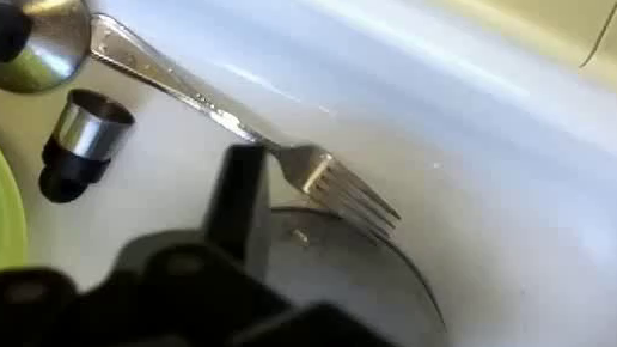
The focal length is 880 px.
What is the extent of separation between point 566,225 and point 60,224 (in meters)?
0.29

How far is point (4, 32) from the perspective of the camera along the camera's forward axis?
0.47 meters

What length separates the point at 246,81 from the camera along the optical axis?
498 millimetres

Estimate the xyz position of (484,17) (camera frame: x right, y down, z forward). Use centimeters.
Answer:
(6.7, -6.0, 32.8)

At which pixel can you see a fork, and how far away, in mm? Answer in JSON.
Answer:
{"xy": [295, 163], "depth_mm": 504}

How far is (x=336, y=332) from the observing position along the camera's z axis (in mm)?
95

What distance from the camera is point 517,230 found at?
51.6 cm

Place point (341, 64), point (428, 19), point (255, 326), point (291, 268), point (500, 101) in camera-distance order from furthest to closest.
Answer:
1. point (341, 64)
2. point (291, 268)
3. point (500, 101)
4. point (428, 19)
5. point (255, 326)

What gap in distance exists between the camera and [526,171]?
1.662ft

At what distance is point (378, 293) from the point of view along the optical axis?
45.1 cm

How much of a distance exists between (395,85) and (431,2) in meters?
0.16

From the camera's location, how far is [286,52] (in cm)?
49.4

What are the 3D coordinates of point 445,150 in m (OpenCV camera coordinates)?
(0.079, -0.014, 0.505)

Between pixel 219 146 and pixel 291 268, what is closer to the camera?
pixel 291 268

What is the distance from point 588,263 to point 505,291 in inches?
2.03

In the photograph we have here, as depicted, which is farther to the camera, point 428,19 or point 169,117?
point 169,117

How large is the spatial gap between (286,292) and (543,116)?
154 mm

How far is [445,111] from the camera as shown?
19.68 inches
